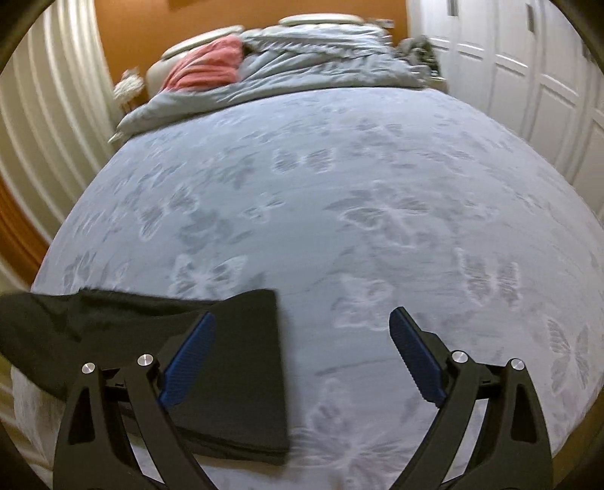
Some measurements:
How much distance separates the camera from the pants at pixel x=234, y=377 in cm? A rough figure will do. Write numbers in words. Eighteen centimetres.
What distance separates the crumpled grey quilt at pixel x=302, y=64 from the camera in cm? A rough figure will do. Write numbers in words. Ninety-five centimetres.
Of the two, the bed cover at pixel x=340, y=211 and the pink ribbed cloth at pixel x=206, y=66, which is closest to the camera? The bed cover.
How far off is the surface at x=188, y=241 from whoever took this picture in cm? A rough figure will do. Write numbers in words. Thirty-one centimetres.
